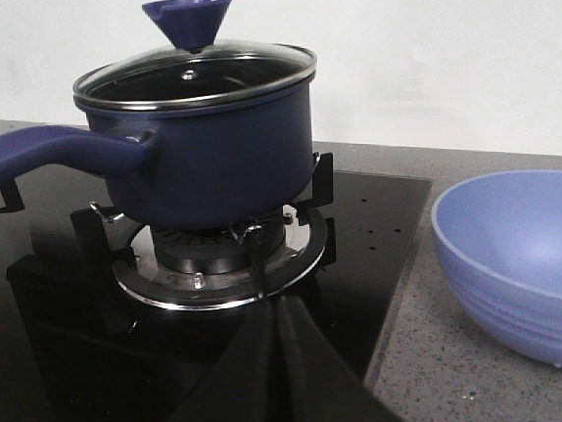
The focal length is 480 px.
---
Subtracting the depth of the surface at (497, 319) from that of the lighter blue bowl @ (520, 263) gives 9.2 centimetres.
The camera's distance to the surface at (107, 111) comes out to 28.3 centimetres.
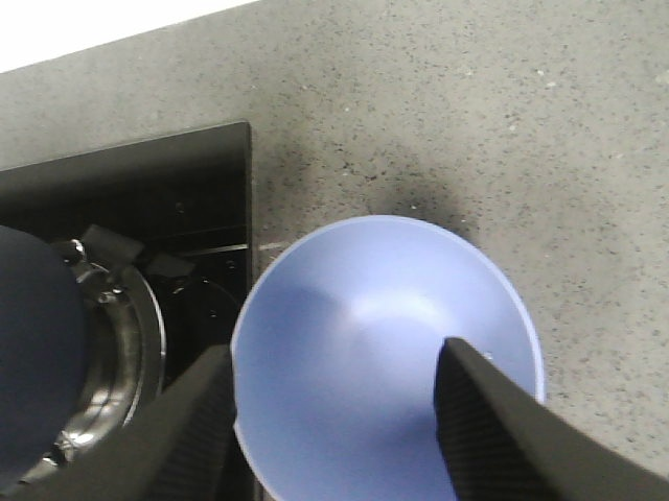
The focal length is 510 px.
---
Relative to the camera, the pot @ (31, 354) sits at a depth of 25.7 centimetres.
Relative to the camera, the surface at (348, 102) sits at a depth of 36.6 centimetres.
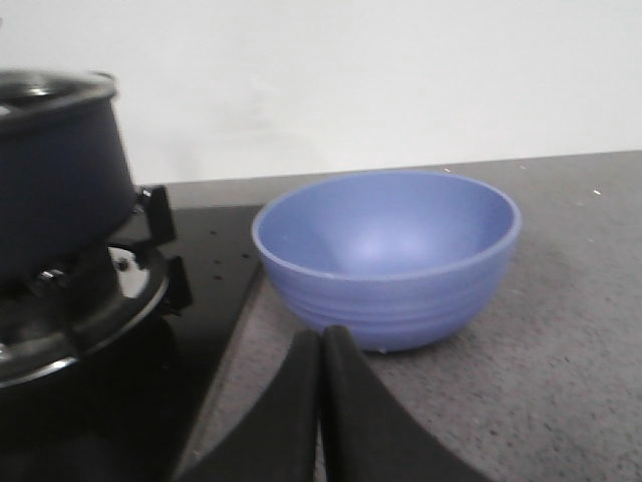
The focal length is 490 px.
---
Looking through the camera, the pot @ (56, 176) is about 26.8 centimetres away.
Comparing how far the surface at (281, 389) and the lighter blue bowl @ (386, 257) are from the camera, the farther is the lighter blue bowl @ (386, 257).
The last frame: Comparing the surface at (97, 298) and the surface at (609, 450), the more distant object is the surface at (97, 298).
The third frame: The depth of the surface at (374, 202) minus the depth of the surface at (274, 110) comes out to -22.4 centimetres.
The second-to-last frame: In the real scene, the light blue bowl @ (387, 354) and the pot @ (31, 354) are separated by 18.7 centimetres, point to point.
